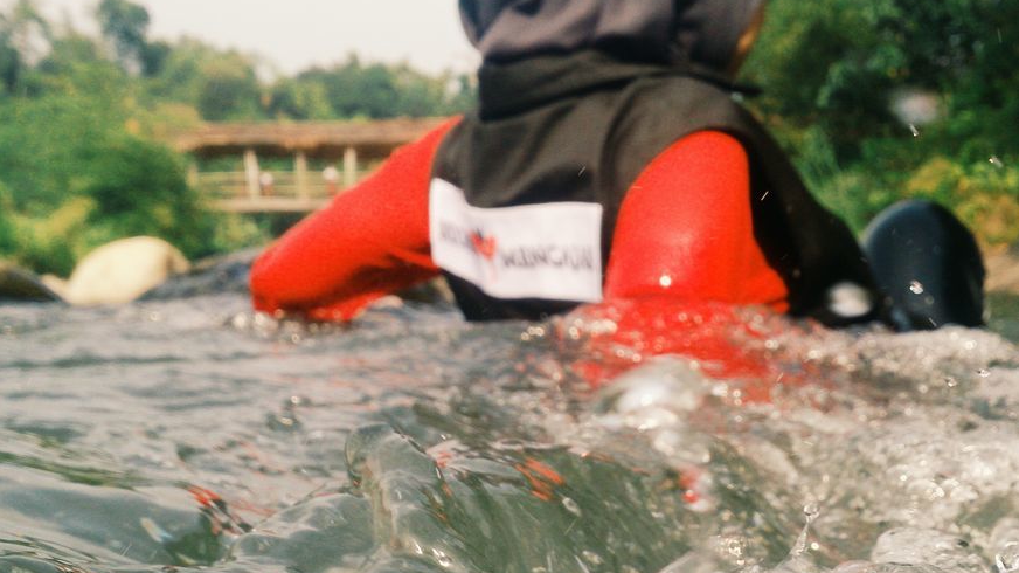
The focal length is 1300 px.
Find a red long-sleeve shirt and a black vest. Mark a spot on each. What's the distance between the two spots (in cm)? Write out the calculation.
Red long-sleeve shirt: at (644, 248), depth ≈ 105.2 cm
Black vest: at (611, 151), depth ≈ 115.0 cm
Offset across the image ≈ 9.6 cm
Depth offset = 115.0 - 105.2 = 9.8 cm
Distance = √(offset across the image² + depth offset²) = √(9.6² + 9.8²) = 13.7 cm
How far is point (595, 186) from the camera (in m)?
1.141
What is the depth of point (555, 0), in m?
1.247
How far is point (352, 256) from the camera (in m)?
1.409
